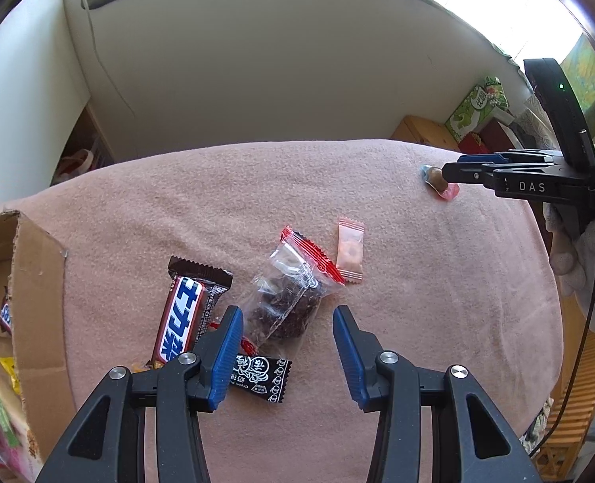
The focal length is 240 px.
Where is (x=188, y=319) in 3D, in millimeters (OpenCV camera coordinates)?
(-60, 43, 120)

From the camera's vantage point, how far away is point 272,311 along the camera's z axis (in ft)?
0.417

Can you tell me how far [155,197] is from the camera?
0.163 meters

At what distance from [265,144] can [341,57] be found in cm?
48.1

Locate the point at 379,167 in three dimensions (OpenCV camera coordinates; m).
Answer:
(0.080, -0.072, 0.218)

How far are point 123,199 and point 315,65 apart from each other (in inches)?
21.88

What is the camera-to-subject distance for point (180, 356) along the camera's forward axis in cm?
7.3

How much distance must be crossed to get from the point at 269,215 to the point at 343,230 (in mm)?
56

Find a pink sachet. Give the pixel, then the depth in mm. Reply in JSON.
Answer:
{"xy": [351, 250], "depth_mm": 173}

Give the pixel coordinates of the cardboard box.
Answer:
[35, 303]

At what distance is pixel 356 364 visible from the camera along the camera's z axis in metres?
0.076

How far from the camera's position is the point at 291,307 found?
0.128m

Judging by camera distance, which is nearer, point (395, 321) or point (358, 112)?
point (395, 321)

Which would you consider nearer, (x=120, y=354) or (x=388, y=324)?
(x=120, y=354)

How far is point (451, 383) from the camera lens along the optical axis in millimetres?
58

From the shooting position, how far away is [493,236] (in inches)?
8.72

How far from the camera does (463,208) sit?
0.735ft

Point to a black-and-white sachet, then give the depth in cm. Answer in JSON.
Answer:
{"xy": [259, 376], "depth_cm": 12.3}

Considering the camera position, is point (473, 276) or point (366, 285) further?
point (473, 276)

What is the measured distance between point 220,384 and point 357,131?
83.3cm
